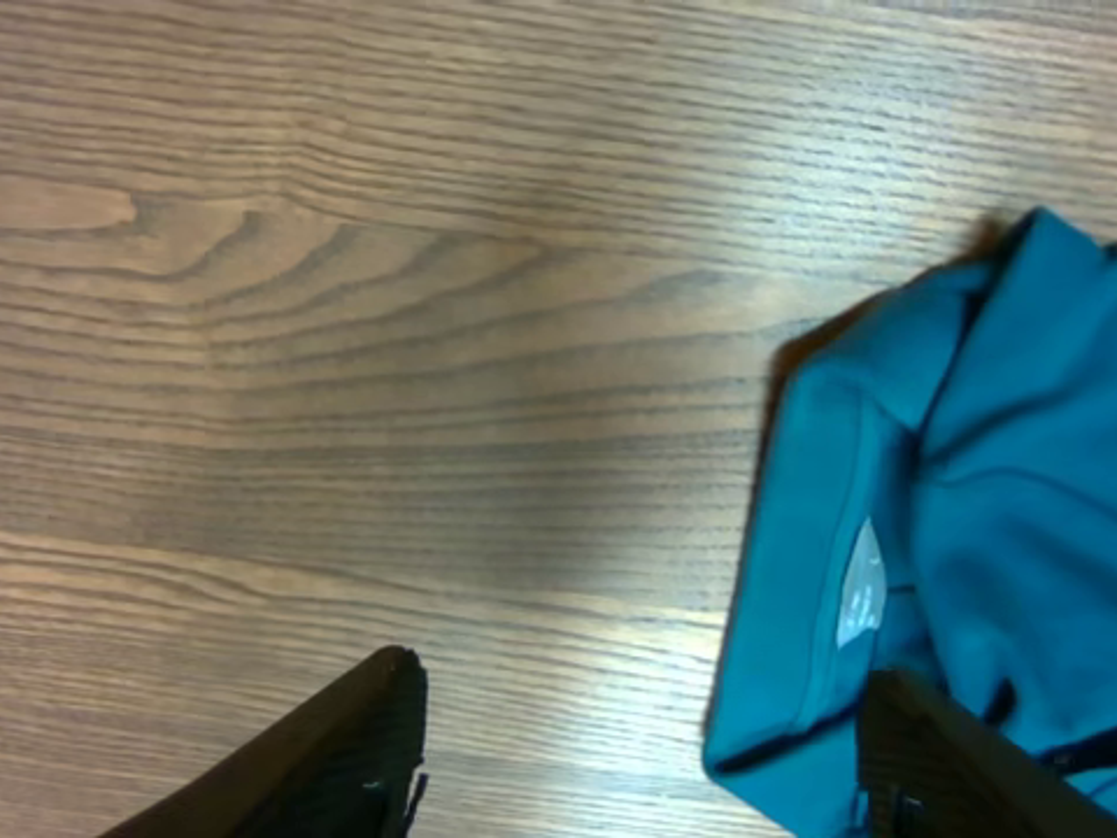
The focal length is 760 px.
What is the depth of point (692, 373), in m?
0.248
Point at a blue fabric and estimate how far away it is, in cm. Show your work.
Pixel: (1092, 422)
Edge pixels: (1047, 212), (1047, 750)
Size in the image = 750 - 212 = 538 px
Physical size ~ 15.9 cm
Distance = focal length * physical size / size in the image = 760 * 15.9 / 538 = 22.5 cm
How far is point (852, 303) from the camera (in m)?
0.242
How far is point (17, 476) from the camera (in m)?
0.259
